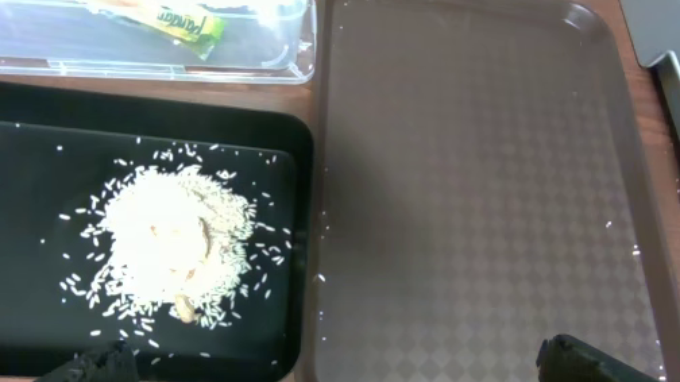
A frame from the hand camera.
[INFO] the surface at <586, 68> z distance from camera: 440 mm
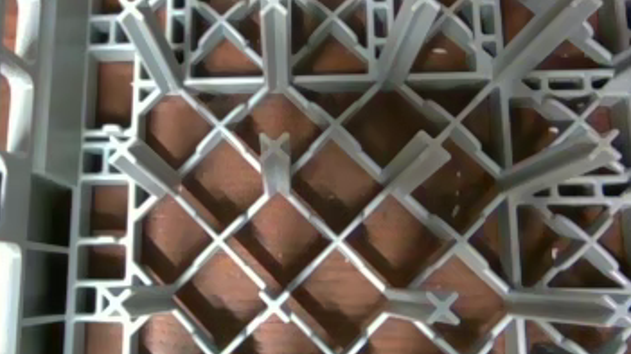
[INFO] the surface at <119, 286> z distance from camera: 261 mm
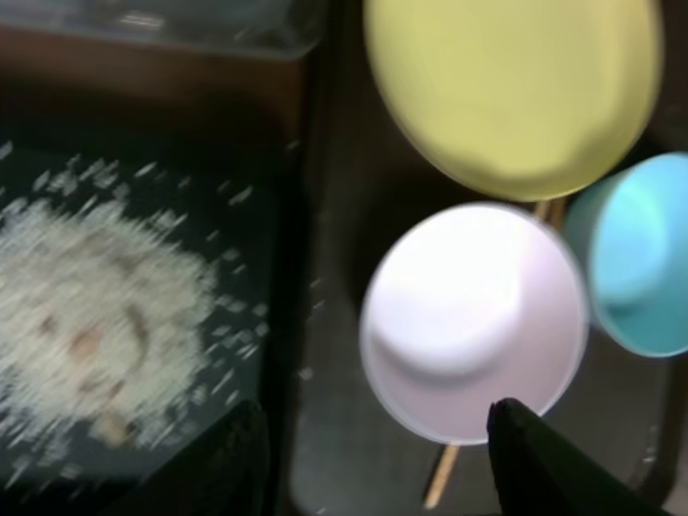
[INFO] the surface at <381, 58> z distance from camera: 241 mm
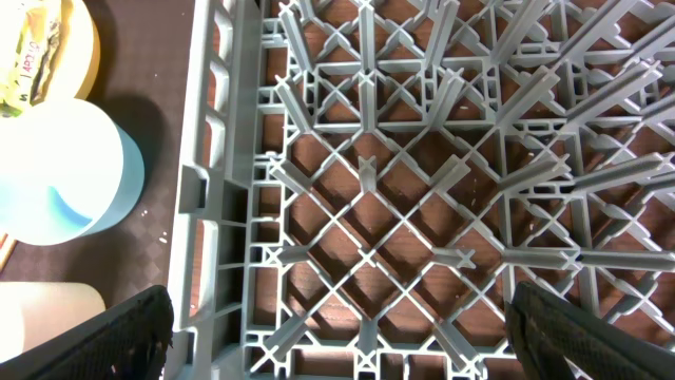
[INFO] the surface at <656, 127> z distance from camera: 259 mm
